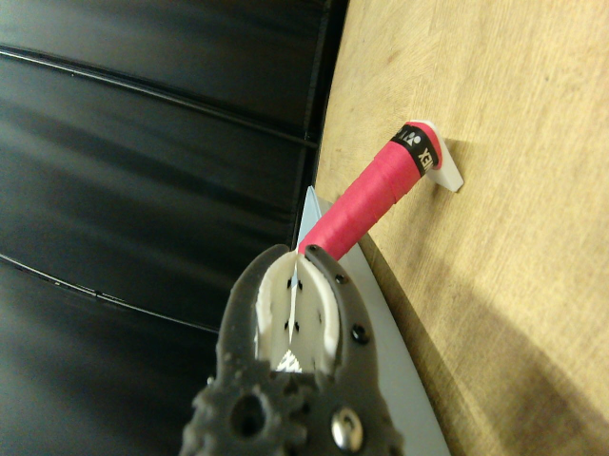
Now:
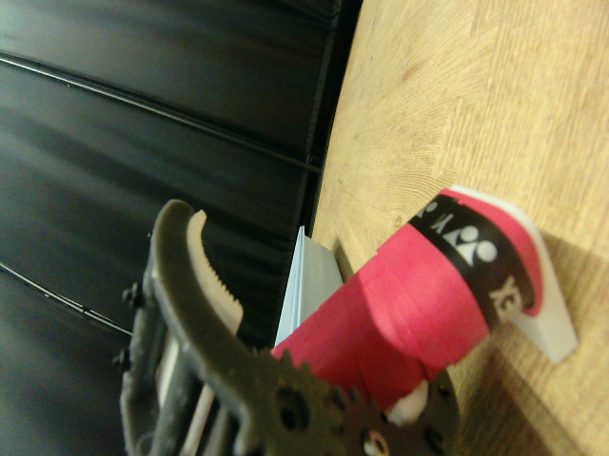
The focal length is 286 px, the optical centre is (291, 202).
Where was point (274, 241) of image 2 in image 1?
[277, 215]
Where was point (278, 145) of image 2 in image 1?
[277, 125]
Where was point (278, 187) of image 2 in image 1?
[278, 164]
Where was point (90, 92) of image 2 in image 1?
[95, 81]
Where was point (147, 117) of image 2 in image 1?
[154, 102]
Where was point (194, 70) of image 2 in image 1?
[196, 56]
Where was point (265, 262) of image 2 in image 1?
[269, 232]
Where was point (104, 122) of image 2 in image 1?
[113, 108]
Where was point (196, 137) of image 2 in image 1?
[201, 119]
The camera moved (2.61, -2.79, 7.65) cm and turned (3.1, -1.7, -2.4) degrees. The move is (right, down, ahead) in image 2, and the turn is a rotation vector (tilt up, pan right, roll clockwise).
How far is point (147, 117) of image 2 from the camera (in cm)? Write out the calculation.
In image 1: (154, 102)
Lens distortion: small
With the camera's turn undone = (154, 102) rotated by (-3.1, 1.7, 2.4) degrees = (170, 115)
Disparity in x = 170 - 147 = 23 px
Pixels from centre = 170 - 291 = -121 px
Depth = (focal length * move right - pixels from centre * move ahead) / disparity = (286 * 2.61 - (-121) * 7.65) / 23 = (746.46 - (-925.65)) / 23 = 1672.11 / 23 = 72.7 cm
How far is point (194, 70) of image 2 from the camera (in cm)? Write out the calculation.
In image 1: (196, 56)
Lens distortion: small
With the camera's turn undone = (196, 56) rotated by (-3.1, 1.7, 2.4) degrees = (213, 73)
Disparity in x = 213 - 194 = 19 px
Pixels from centre = 213 - 291 = -78 px
Depth = (focal length * move right - pixels from centre * move ahead) / disparity = (286 * 2.61 - (-78) * 7.65) / 19 = (746.46 - (-596.7)) / 19 = 1343.16 / 19 = 70.7 cm
